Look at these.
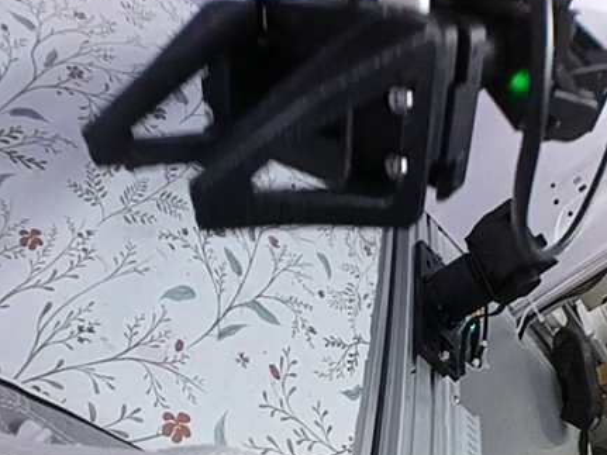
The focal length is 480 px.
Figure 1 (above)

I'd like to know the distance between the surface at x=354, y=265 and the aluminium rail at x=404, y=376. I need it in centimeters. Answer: Somewhere around 11.5 centimeters.
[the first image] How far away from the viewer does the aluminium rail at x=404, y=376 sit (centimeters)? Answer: The aluminium rail at x=404, y=376 sits about 40.2 centimeters away.
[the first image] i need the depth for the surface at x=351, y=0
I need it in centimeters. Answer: I'd say 14.5 centimeters.
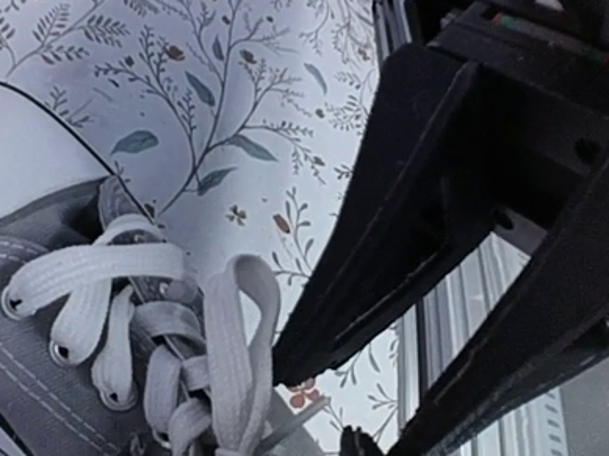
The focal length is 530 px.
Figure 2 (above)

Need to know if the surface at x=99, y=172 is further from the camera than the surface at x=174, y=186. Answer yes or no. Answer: No
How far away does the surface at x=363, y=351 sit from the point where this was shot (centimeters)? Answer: Roughly 24.5 centimeters from the viewpoint.
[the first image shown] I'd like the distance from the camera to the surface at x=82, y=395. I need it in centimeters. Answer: Approximately 19.5 centimeters.
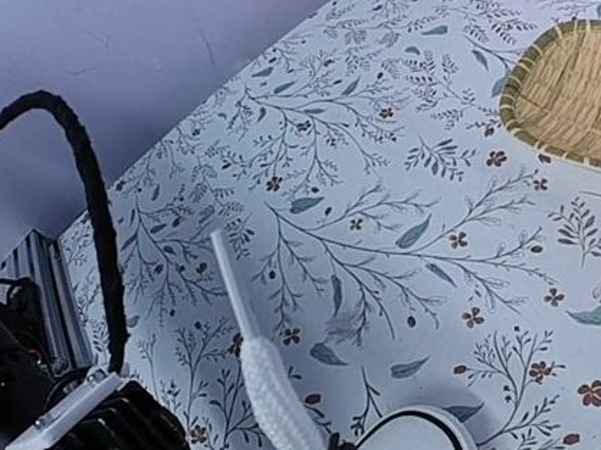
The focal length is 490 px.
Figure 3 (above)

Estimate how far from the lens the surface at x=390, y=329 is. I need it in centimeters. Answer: 32.2 centimeters from the camera.
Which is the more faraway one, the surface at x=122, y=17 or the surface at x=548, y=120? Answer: The surface at x=122, y=17 is the farther one.
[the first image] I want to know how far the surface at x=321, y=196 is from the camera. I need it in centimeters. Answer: The depth is 12.8 centimeters.
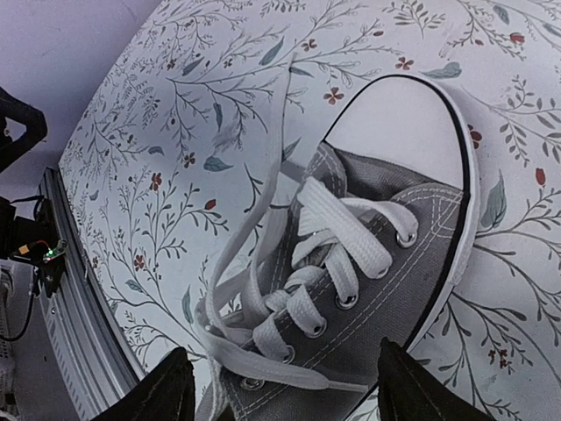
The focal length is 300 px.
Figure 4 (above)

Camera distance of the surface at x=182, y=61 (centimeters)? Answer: It's about 30.9 centimeters away.
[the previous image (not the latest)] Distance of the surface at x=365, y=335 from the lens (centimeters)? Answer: 32.8 centimeters, roughly.
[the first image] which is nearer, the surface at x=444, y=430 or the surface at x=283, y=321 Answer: The surface at x=283, y=321 is nearer the lens.
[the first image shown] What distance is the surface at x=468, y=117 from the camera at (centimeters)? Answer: It's 15.1 centimeters away.
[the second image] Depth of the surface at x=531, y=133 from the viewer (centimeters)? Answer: Depth: 10.8 centimeters.
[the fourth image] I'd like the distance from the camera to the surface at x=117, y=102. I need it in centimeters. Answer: 37.6 centimeters or so.
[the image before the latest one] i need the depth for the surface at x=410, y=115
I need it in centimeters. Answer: The surface at x=410, y=115 sits about 43.5 centimeters away.
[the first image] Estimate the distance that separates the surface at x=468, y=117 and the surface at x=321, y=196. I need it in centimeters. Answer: Roughly 6.2 centimeters.
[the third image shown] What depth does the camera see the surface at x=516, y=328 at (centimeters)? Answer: Somewhere near 28.0 centimeters.
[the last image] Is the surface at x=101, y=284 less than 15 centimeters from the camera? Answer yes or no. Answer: No
